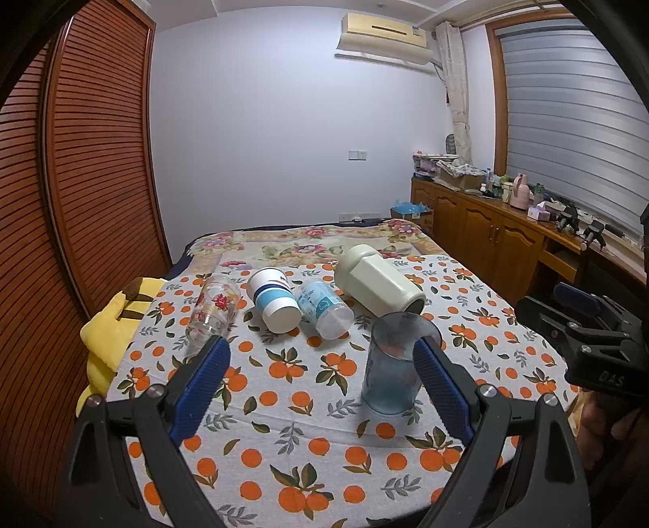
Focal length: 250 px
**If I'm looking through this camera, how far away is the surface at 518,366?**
About 26.3cm.

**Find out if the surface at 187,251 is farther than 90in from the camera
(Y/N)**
N.

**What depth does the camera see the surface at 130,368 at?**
About 25.9cm.

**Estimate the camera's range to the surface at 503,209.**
About 128.0cm.

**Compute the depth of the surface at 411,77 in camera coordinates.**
About 181.5cm.

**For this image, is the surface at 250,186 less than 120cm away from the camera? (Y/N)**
N.

